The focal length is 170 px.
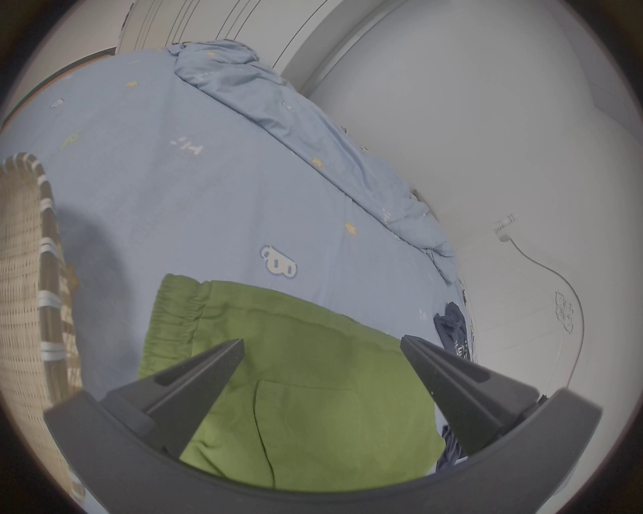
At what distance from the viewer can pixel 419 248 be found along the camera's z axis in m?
0.570

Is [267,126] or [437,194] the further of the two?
[437,194]

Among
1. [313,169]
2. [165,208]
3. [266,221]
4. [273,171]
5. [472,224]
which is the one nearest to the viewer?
[165,208]

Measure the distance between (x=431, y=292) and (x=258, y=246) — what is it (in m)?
0.523

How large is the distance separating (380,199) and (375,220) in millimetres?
66

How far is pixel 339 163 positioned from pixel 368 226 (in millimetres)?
173

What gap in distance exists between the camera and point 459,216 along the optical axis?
4.057 feet

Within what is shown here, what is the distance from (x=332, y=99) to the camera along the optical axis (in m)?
0.971

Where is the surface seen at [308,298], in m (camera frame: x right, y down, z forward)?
(-0.016, 0.051, 0.210)

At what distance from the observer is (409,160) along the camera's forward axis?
1.178m

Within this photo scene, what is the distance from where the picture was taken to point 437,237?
60.4 cm

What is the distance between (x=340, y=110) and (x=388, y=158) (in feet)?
1.703

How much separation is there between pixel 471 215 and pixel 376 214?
50.94 inches

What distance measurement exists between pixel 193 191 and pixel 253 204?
7.9cm

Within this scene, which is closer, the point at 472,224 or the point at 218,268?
the point at 218,268

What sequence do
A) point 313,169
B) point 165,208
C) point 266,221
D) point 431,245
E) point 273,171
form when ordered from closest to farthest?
point 165,208
point 266,221
point 273,171
point 313,169
point 431,245

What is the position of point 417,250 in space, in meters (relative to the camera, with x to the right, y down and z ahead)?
(0.334, -0.025, 0.556)

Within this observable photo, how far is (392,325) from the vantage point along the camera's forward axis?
0.290 m

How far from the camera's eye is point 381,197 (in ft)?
1.482

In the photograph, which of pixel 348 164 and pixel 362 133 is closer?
pixel 348 164

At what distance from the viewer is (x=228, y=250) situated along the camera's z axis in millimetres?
173

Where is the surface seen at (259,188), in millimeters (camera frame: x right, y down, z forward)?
(-93, -102, 238)

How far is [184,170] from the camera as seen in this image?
6.76 inches
